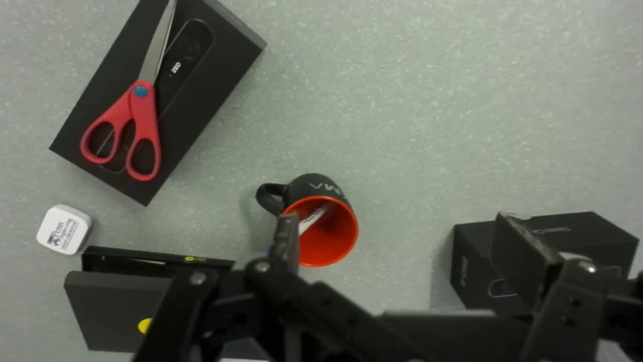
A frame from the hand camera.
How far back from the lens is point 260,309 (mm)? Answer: 115 mm or so.
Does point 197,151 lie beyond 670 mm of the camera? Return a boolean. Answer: false
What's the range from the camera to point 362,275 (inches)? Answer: The depth is 20.8 in.
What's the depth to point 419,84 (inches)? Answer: It's 16.8 in away.
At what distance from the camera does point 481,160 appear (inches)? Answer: About 18.6 in from the camera.
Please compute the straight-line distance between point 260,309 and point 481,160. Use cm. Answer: Somewhere around 42.8 cm.
